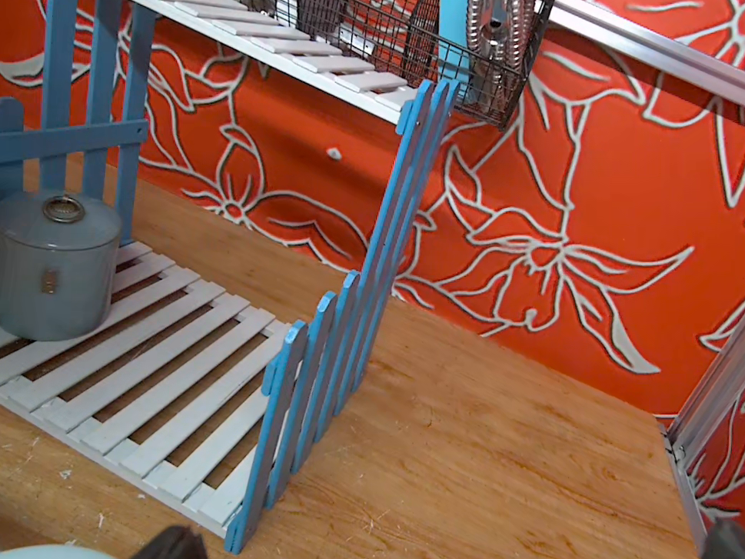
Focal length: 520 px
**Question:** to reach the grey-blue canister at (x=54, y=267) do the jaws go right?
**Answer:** No.

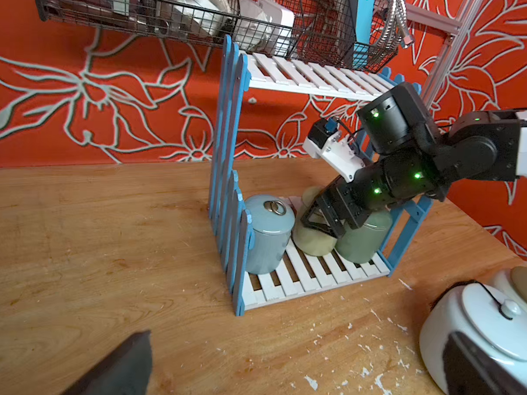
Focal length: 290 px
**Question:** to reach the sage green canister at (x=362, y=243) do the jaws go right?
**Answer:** Yes.

